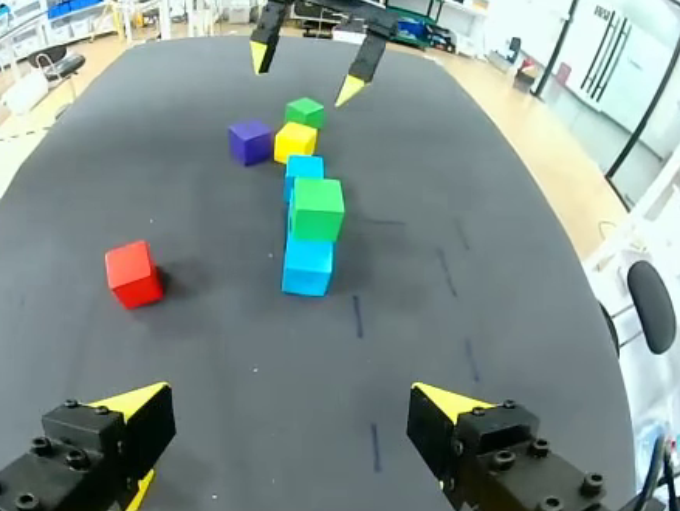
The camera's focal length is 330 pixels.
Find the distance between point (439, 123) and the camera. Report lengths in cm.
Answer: ~42.6 cm
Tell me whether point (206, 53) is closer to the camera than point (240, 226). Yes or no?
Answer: No
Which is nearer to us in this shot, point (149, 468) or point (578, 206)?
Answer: Point (149, 468)
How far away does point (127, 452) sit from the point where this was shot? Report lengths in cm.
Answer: ~5.8 cm
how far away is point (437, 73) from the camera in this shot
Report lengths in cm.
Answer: ~58.0 cm
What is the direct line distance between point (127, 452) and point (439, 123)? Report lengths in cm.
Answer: ~48.0 cm
